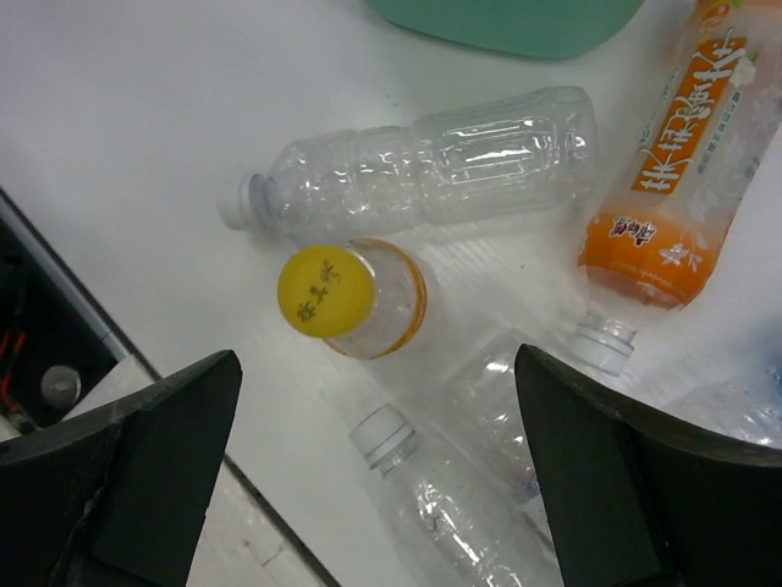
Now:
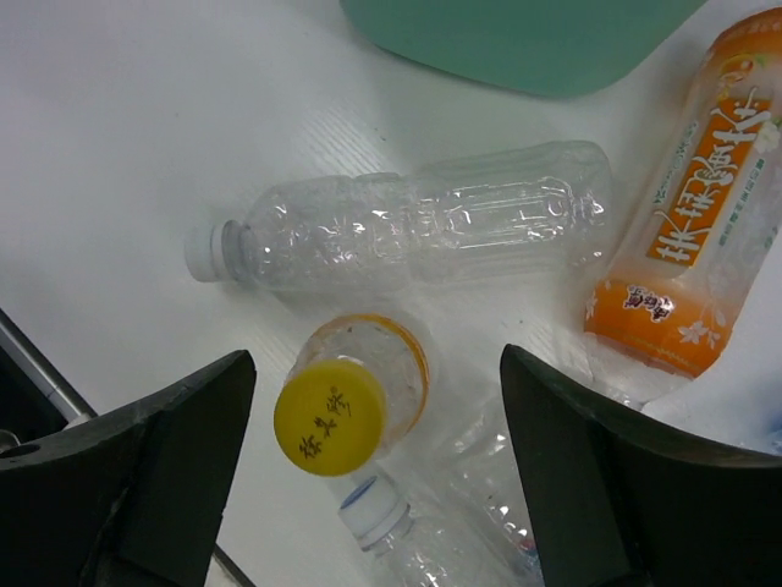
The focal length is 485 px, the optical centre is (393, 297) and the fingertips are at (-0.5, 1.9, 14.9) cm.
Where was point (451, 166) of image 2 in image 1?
[448, 114]
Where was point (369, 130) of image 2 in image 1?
[382, 97]
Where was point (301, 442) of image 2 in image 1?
[298, 307]
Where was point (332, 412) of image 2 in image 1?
[325, 282]
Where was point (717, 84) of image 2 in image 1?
[698, 31]
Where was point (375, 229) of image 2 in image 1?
[381, 170]
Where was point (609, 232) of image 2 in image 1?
[593, 167]
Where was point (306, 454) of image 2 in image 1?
[302, 318]
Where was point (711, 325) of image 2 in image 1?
[692, 248]
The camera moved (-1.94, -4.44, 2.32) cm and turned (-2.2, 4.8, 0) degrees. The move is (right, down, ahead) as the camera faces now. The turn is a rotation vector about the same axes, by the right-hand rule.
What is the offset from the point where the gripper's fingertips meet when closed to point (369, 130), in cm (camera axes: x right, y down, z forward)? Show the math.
Match in image 1: (382, 97)
Lens distortion: small
Without the rotation = (382, 97) rotated by (2.2, -4.8, 0) degrees = (341, 74)
Parallax in y = 74 - 130 = -56 px
Pixels from centre = 74 - 297 = -223 px
Depth = (focal length · move down - pixels from centre · move ahead) / parallax = (485 · (-4.44) - (-223) · 2.32) / (-56) = (-2153.4 - (-517.36)) / (-56) = -1636.04 / (-56) = 29.2 cm
Right of the camera = (x - centre x) · depth / focal length = (369 - 393) · 29.2 / 485 = -1.4 cm
Down from the camera = (y - centre y) · depth / focal length = (130 - 297) · 29.2 / 485 = -10.1 cm
From the fingertips = (right, down, depth) - fingertips = (-1.4, -10.1, 29.2) - (-0.5, 1.9, 14.9) = (-0.9, -12.0, 14.3) cm
Between the fingers? no
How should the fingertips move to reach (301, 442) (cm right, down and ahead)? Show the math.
Match in image 1: (298, 307)
Lens distortion: small
Without the rotation = (298, 307) rotated by (2.2, -4.8, 0) degrees = (255, 288)
Parallax in y = 288 - 442 = -154 px
Pixels from centre = 288 - 297 = -9 px
Depth = (focal length · move down - pixels from centre · move ahead) / parallax = (485 · (-4.44) - (-9) · 2.32) / (-154) = (-2153.4 - (-20.88)) / (-154) = -2132.52 / (-154) = 13.8 cm
Right of the camera = (x - centre x) · depth / focal length = (301 - 393) · 13.8 / 485 = -2.6 cm
Down from the camera = (y - centre y) · depth / focal length = (442 - 297) · 13.8 / 485 = 4.1 cm
From the fingertips = (right, down, depth) - fingertips = (-2.6, 4.1, 13.8) - (-0.5, 1.9, 14.9) = (-2.1, 2.2, -1.1) cm
Between the fingers? maybe
